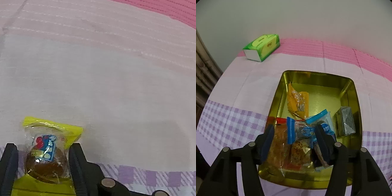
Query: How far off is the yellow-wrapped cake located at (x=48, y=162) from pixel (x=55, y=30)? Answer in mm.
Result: The distance from pixel (x=55, y=30) to the yellow-wrapped cake located at (x=48, y=162) is 150 millimetres.
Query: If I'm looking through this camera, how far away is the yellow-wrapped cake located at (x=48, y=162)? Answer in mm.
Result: The yellow-wrapped cake located at (x=48, y=162) has a depth from the camera of 102 millimetres.
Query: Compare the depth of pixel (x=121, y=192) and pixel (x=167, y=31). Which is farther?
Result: Measured from the camera, the farther of pixel (x=121, y=192) and pixel (x=167, y=31) is pixel (x=167, y=31).
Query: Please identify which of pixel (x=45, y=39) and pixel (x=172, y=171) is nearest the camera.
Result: Looking at pixel (x=45, y=39) and pixel (x=172, y=171), what sits nearer the lens is pixel (x=172, y=171).
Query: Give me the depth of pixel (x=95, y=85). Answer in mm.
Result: The distance between the lens and pixel (x=95, y=85) is 165 millimetres.
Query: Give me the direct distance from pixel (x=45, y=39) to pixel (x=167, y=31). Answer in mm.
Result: The direct distance between pixel (x=45, y=39) and pixel (x=167, y=31) works out to 182 millimetres.
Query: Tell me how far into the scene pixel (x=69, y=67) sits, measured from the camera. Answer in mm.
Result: The z-distance from the camera to pixel (x=69, y=67) is 169 millimetres.
